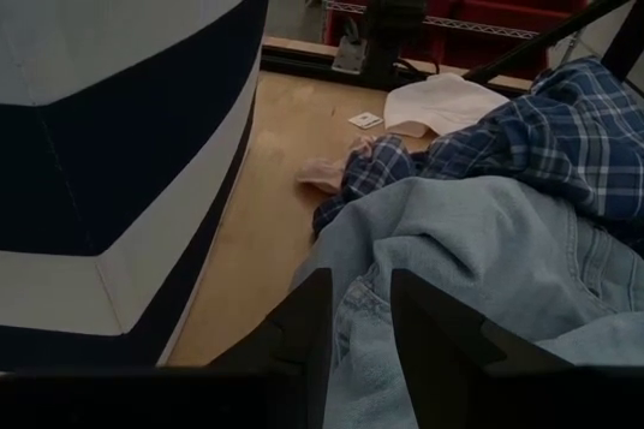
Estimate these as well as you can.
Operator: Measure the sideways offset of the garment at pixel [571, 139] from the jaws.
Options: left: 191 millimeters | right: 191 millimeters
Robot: right: 191 millimeters
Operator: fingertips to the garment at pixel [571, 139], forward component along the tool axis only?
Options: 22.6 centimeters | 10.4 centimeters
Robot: 22.6 centimeters
